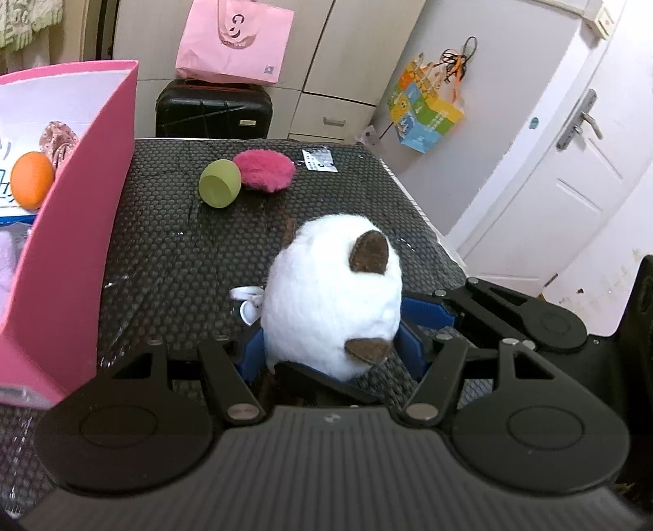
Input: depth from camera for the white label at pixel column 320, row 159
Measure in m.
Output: 0.383 metres
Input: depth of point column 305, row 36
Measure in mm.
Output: 843 millimetres
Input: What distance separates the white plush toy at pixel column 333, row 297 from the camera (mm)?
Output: 116 millimetres
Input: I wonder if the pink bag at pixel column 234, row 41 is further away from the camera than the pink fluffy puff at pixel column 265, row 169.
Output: yes
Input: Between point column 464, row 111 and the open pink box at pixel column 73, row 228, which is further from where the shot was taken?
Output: point column 464, row 111
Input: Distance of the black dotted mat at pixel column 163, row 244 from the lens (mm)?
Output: 223 millimetres
